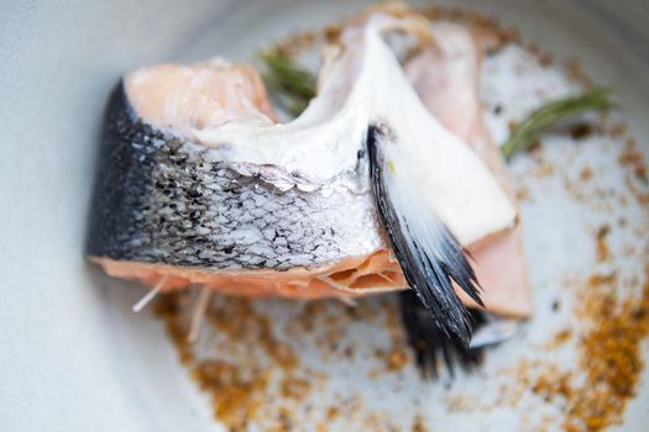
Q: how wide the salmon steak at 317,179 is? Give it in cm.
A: 9.5
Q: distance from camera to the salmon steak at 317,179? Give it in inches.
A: 14.4
